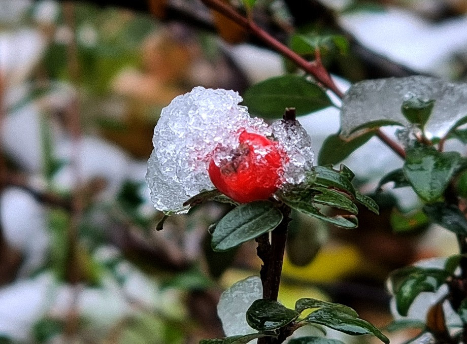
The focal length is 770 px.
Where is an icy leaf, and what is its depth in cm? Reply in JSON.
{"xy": [245, 224], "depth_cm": 8.1}
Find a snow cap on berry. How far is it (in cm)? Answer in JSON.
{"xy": [208, 138], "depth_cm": 8.7}
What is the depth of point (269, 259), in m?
0.09
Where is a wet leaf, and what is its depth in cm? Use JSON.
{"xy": [285, 97], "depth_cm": 11.5}
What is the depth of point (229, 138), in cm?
8.6
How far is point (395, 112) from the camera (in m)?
0.11
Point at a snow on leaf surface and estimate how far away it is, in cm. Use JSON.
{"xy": [238, 305], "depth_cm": 10.0}
